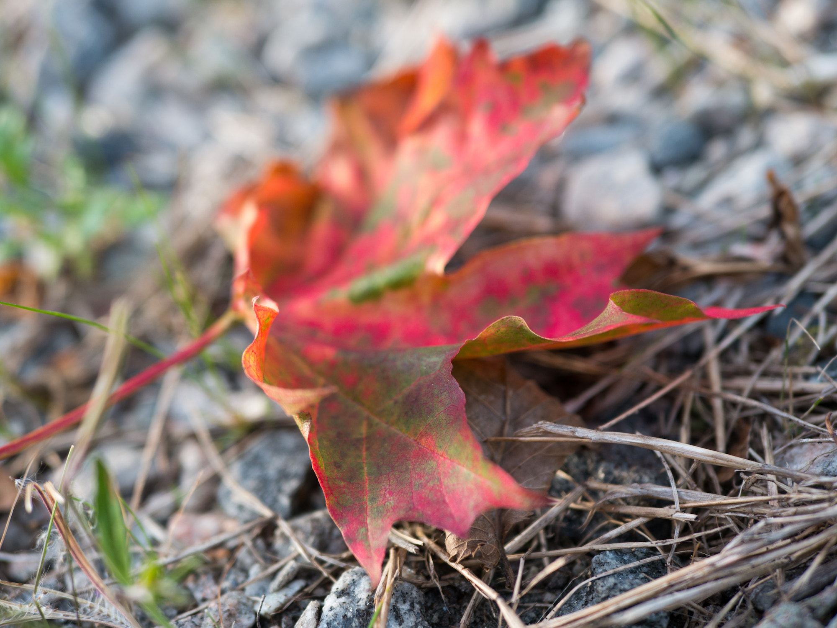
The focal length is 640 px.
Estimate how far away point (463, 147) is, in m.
0.11
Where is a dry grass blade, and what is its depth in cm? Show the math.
Position in the image: (102, 381)
Endpoints: (73, 476), (125, 300)
Apparent size = √((125 - 73)² + (476 - 300)²) = 184 px
True size ≈ 3.3 cm
Distance from the camera = focal length × true size / apparent size = 640 × 3.3 / 184 = 11.5 cm
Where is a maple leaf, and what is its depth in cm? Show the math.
Position in the image: (398, 292)
Endpoints: (348, 543), (486, 45)
Apparent size = √((486 - 348)² + (543 - 45)²) = 517 px
True size ≈ 8.1 cm
Distance from the camera = focal length × true size / apparent size = 640 × 8.1 / 517 = 10.0 cm
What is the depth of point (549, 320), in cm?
9.6
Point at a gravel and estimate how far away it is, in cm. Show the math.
Position in the image: (270, 474)
Endpoints: (228, 514), (304, 441)
Apparent size = √((304 - 228)² + (514 - 441)²) = 105 px
True size ≈ 1.7 cm
Distance from the camera = focal length × true size / apparent size = 640 × 1.7 / 105 = 10.4 cm
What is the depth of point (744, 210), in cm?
12.1
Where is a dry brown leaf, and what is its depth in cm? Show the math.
Position in the image: (519, 459)
Endpoints: (495, 565), (507, 364)
Apparent size = √((507 - 495)² + (565 - 364)²) = 201 px
True size ≈ 2.9 cm
Distance from the camera = focal length × true size / apparent size = 640 × 2.9 / 201 = 9.2 cm
